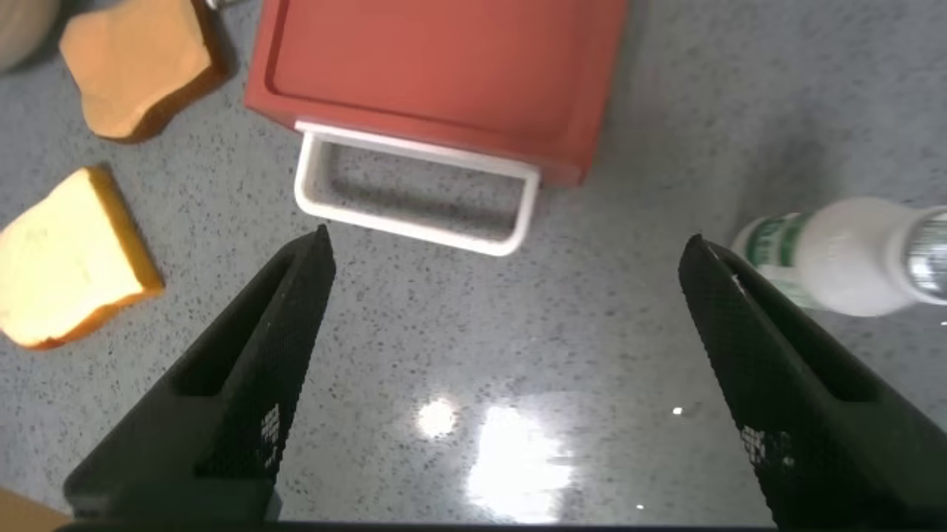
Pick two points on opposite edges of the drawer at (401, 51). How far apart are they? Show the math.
True size ≈ 19.4 cm
Endpoints: (260, 23), (607, 94)
Size in pixels = √((607 - 260)² + (94 - 23)²) = 354 px
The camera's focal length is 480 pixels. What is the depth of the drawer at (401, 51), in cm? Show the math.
Depth = focal length × true size / size in pixels = 480 × 19.4 / 354 = 26.3 cm
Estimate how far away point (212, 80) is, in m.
0.34
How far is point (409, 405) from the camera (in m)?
0.33
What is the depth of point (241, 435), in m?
0.08
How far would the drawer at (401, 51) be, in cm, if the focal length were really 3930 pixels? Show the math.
Depth = focal length × true size / size in pixels = 3930 × 19.4 / 354 = 215.4 cm
